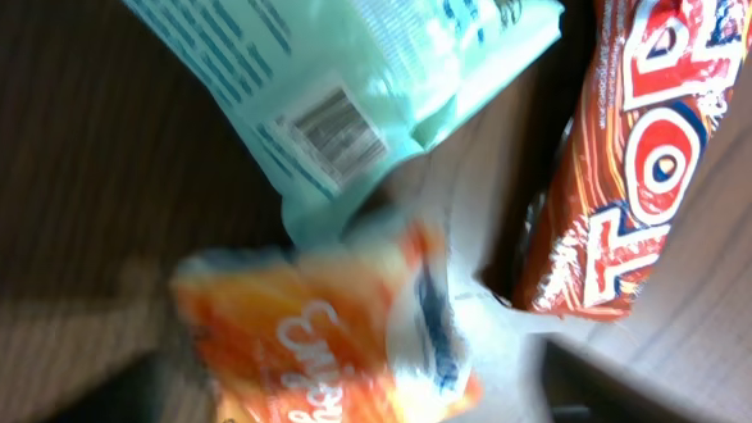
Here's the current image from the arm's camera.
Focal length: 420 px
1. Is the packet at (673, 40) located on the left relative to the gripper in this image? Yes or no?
no
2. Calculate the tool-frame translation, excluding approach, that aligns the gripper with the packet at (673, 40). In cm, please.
8.6 right, 7.1 up
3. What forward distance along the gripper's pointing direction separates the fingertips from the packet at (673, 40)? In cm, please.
4.5
